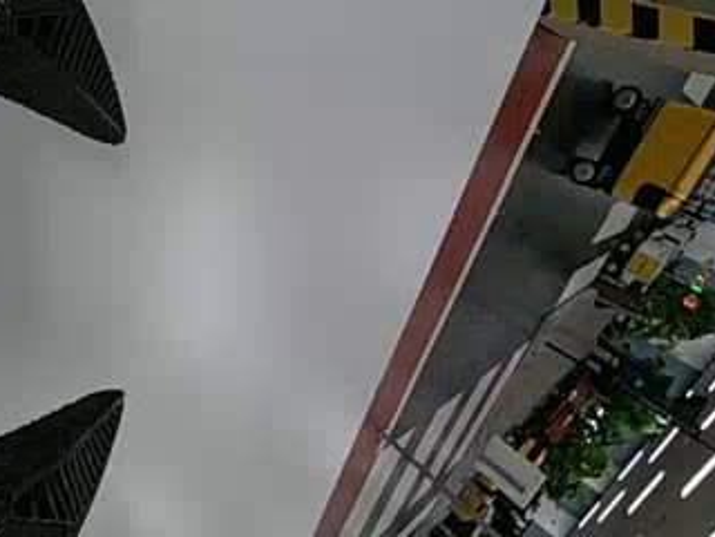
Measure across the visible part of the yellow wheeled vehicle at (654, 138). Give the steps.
True size ≈ 68.6 cm
Opposite edges: (629, 201), (669, 102)
Apparent size = √((669 − 629)² + (201 − 102)²) = 107 px
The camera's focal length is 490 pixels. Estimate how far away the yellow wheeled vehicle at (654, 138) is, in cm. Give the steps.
Depth = focal length × true size / apparent size = 490 × 68.6 / 107 = 314.1 cm
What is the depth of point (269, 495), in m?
0.544
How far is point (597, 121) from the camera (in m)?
3.468
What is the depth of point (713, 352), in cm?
755.2
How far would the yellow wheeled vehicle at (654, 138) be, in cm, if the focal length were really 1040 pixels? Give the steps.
Depth = focal length × true size / apparent size = 1040 × 68.6 / 107 = 666.8 cm
